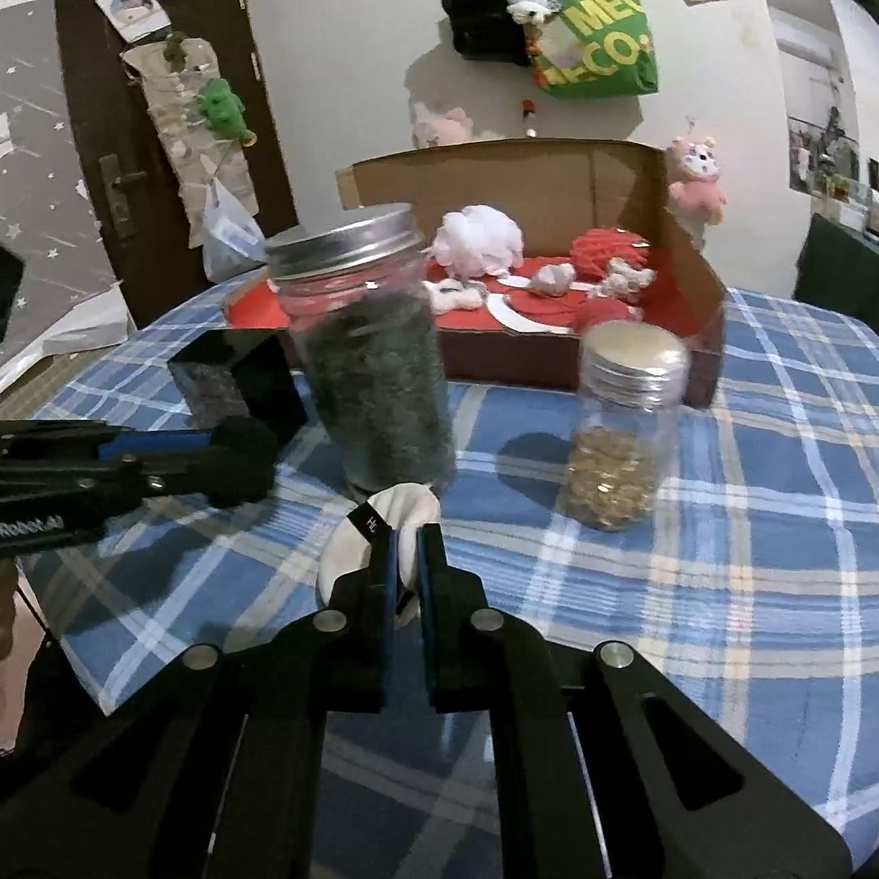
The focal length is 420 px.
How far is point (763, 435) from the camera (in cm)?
17.1
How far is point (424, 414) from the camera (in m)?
0.166
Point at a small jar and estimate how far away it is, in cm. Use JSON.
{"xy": [634, 367], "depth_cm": 11.7}
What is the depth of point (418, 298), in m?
0.144
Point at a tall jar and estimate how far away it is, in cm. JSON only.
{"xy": [352, 294], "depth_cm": 12.8}
